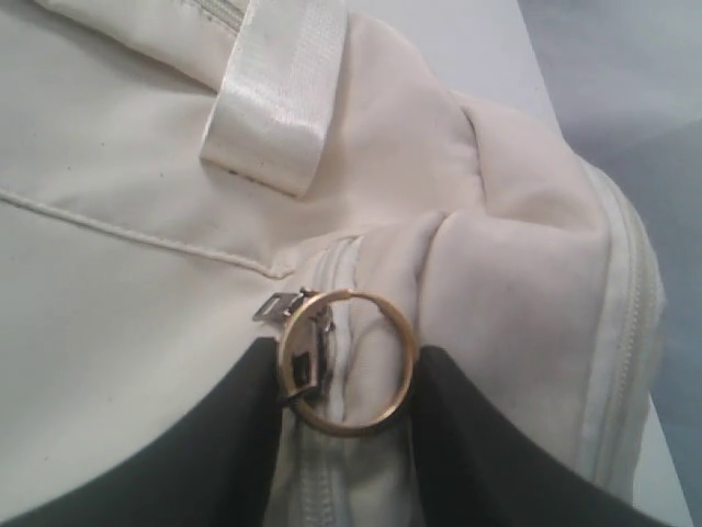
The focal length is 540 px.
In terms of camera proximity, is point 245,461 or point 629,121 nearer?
point 245,461

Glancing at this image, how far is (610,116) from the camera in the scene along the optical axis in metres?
0.44

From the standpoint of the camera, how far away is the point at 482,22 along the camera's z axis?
37.2 centimetres

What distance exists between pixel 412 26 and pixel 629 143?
8.04 inches

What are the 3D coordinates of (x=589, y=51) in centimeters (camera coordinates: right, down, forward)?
(19.3, -15.1, 43.9)

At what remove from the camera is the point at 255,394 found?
0.297ft

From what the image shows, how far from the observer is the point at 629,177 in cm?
43.1

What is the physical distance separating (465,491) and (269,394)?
0.130 ft

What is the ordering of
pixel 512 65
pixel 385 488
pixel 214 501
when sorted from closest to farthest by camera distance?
1. pixel 214 501
2. pixel 385 488
3. pixel 512 65

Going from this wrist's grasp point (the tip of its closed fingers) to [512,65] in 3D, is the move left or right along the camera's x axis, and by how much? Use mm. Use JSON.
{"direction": "right", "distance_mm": 113}

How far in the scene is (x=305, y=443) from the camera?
10.5 cm

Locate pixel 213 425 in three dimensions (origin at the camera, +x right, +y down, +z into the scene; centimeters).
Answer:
(-2.0, 2.7, 8.0)

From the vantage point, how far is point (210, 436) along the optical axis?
7.7 centimetres

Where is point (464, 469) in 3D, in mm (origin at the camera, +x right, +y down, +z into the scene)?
(16, 32, 75)

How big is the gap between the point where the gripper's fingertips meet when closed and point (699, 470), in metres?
0.40

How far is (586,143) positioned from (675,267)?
0.12 meters

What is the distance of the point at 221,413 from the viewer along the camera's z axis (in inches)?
3.27

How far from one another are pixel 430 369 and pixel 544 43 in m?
0.45

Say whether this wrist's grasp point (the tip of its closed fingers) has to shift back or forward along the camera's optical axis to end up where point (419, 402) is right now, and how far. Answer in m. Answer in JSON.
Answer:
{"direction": "back", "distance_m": 0.029}

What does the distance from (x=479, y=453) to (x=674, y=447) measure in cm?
40.1

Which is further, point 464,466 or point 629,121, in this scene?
point 629,121

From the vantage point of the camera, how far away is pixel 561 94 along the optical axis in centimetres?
47.1

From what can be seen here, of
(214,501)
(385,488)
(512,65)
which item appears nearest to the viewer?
(214,501)

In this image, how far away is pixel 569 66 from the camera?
457 millimetres

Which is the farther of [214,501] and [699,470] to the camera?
[699,470]

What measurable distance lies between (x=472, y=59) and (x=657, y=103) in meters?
0.15

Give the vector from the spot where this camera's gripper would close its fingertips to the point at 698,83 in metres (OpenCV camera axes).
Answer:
(0.237, -0.137, 0.250)
